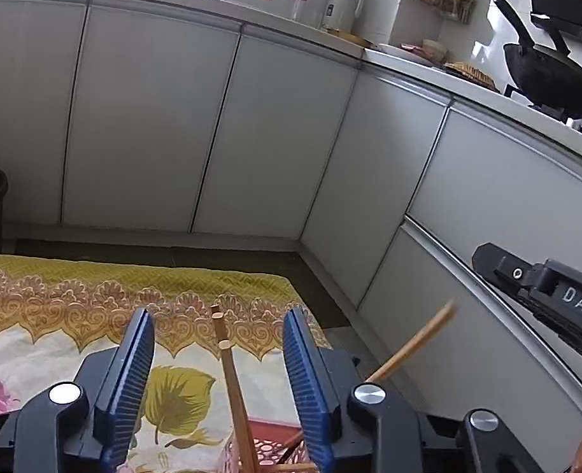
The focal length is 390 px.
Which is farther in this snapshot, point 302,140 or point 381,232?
point 302,140

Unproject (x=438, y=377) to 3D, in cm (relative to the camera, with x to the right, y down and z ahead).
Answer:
(36.5, 33.4, 85.9)

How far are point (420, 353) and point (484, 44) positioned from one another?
1.183 metres

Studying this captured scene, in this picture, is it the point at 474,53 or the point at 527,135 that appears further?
the point at 474,53

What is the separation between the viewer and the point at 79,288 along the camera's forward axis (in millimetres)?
491

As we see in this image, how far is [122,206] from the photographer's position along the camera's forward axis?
1.045 meters

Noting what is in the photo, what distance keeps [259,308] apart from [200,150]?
1.982 feet

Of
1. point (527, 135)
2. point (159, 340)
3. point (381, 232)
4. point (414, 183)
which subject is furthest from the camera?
point (381, 232)

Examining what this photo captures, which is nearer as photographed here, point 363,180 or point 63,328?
point 63,328

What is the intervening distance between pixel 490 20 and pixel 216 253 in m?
1.397

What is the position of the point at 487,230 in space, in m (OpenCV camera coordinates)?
(0.431, -0.009, 0.780)

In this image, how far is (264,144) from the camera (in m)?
1.141

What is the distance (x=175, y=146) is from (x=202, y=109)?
0.127 metres

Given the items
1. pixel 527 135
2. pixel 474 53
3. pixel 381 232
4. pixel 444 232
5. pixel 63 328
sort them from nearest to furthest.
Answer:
1. pixel 63 328
2. pixel 527 135
3. pixel 444 232
4. pixel 381 232
5. pixel 474 53

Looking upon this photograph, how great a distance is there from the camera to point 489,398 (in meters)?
0.723

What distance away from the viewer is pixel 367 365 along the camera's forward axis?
1.065 meters

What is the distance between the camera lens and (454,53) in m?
1.414

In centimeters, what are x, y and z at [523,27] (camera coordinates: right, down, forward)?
(56.4, -46.2, 69.7)

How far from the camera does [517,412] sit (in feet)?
2.159

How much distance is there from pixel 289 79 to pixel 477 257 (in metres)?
0.973

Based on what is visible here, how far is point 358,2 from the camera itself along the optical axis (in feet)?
4.616

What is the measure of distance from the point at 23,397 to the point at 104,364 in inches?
14.33

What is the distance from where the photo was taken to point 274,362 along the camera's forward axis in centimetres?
53.5
